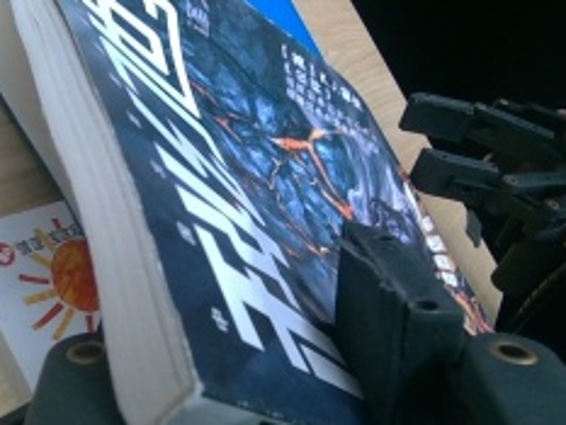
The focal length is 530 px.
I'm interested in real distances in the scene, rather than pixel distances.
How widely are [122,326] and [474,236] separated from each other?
51.2cm

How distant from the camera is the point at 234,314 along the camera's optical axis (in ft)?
0.242

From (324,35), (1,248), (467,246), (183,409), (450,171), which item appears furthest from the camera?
(467,246)

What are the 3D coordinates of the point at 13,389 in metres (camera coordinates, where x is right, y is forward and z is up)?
(-0.073, 0.133, -0.048)

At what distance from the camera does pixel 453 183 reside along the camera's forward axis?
294 millimetres

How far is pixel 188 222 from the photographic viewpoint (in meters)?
0.080

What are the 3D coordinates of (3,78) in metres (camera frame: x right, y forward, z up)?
(-0.089, 0.160, 0.043)

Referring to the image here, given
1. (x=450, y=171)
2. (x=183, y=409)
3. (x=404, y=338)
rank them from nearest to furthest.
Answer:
(x=183, y=409)
(x=404, y=338)
(x=450, y=171)

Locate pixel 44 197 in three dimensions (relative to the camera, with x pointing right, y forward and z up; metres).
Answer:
(-0.079, 0.167, 0.005)

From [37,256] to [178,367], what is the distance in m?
0.103

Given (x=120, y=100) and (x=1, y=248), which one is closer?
(x=120, y=100)

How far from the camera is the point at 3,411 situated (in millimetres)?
129

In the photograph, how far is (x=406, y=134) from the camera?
504mm

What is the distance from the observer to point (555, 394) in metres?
0.066

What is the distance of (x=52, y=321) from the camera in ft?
0.457

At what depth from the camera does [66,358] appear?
0.072 m

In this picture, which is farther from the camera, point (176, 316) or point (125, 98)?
point (125, 98)

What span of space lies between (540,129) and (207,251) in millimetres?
317

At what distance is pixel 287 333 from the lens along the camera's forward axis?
0.276 ft

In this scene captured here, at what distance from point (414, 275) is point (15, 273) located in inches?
4.20

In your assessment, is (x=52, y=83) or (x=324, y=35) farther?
(x=324, y=35)

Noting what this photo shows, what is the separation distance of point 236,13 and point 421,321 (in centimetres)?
15.3

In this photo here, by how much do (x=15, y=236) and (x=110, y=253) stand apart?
0.086 metres
